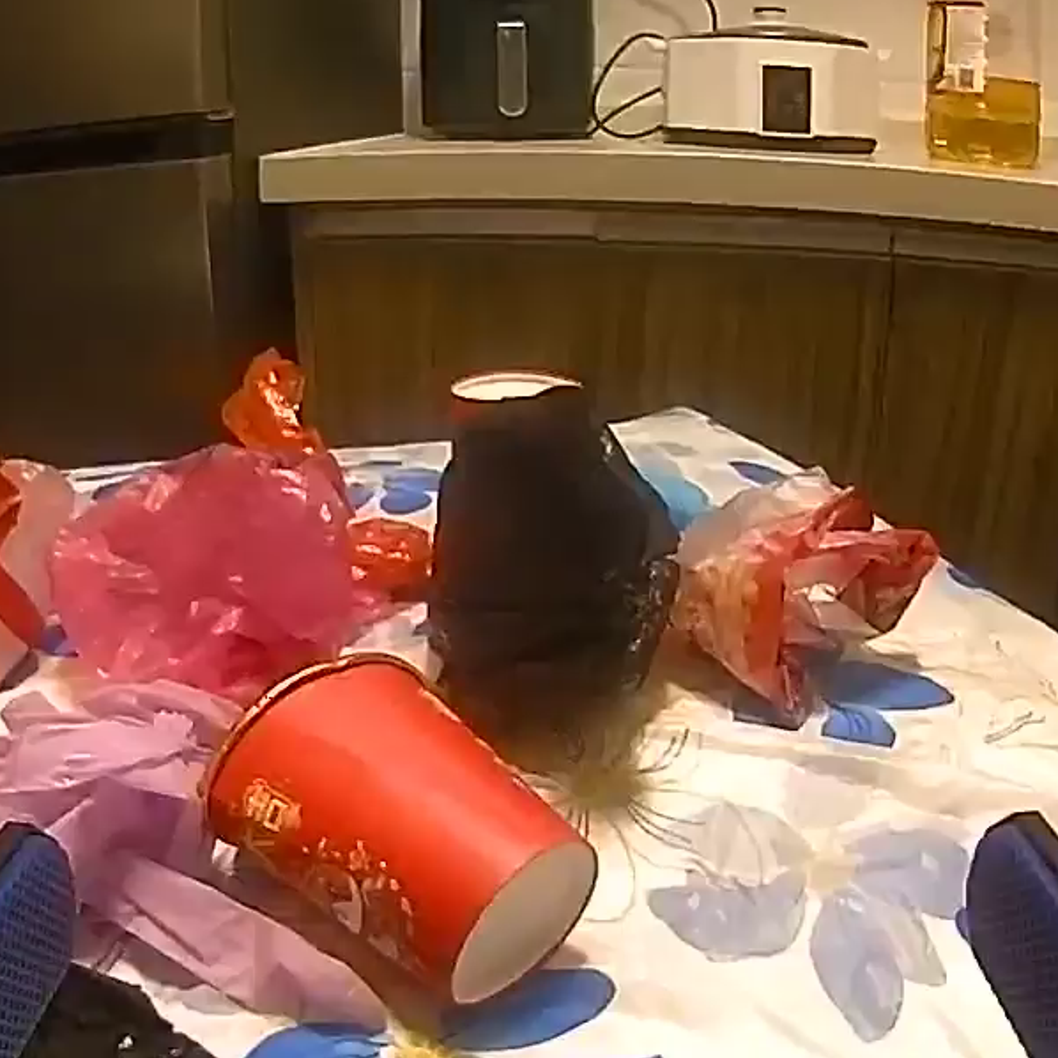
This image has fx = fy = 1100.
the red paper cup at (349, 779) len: 9.8 centimetres.
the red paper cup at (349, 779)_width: 5.9 centimetres.
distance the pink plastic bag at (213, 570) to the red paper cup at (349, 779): 12.1 centimetres.
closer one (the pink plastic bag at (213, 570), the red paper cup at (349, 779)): The red paper cup.
